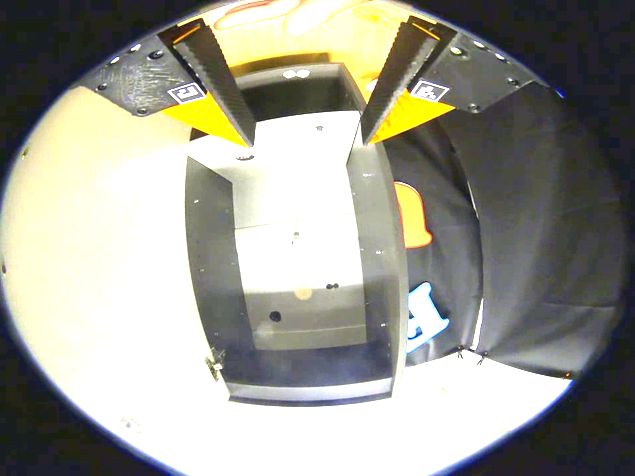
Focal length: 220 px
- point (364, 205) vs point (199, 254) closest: Point (199, 254)
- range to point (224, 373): 12.6 inches
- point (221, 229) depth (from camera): 18.2 inches
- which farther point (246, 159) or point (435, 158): Point (435, 158)
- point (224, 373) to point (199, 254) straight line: 11.7 inches
